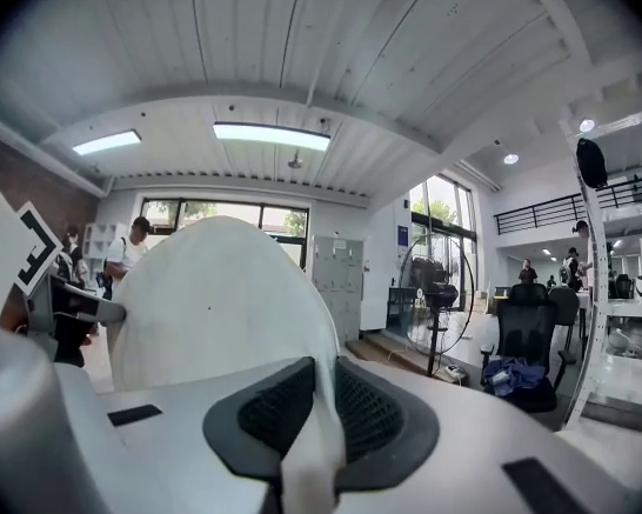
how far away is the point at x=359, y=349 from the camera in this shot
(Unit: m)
2.60 m, roughly.
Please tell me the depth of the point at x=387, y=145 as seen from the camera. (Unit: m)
About 2.21 m from the camera.
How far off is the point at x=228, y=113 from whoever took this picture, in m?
It's 1.71 m away.
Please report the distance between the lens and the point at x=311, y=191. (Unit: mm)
It's about 3519 mm away.
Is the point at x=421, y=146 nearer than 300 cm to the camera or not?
yes
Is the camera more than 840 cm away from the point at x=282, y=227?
no
